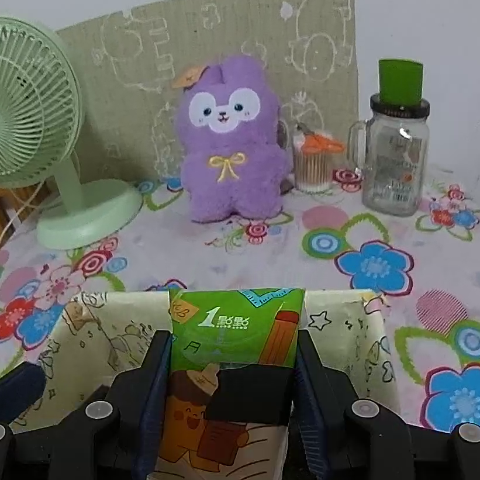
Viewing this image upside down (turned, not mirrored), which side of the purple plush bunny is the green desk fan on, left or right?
right
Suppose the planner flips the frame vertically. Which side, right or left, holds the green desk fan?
left
